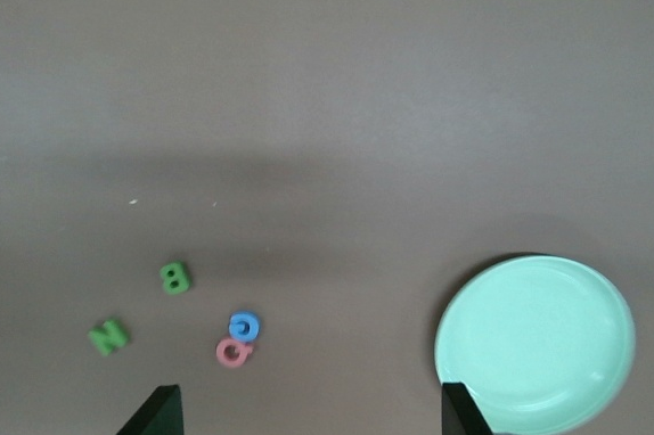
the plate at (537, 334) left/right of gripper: Right
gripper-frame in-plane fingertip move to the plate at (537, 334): 22.0 centimetres right; 8.3 centimetres down
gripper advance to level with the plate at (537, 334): 28.7 centimetres
